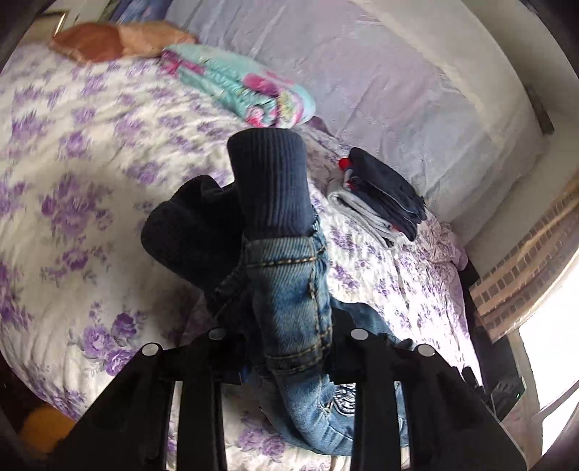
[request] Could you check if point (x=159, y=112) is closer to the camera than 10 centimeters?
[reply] no
